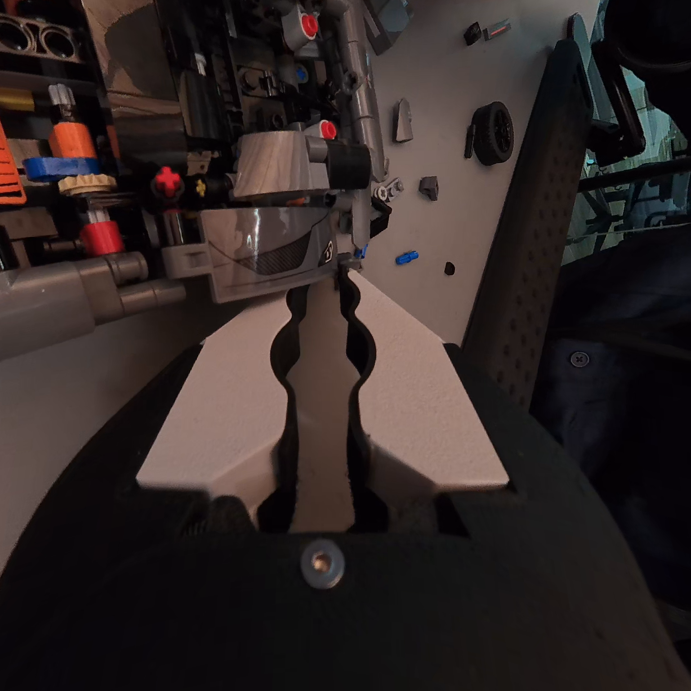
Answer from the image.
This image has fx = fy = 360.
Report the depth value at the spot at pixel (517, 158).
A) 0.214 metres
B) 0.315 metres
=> B) 0.315 metres
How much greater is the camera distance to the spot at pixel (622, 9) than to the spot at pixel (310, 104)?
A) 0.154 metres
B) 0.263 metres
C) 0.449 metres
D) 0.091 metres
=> A) 0.154 metres
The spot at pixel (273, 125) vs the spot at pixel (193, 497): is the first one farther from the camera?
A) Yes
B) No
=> A) Yes
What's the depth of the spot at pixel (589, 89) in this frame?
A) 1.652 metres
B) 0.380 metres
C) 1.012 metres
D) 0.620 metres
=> B) 0.380 metres
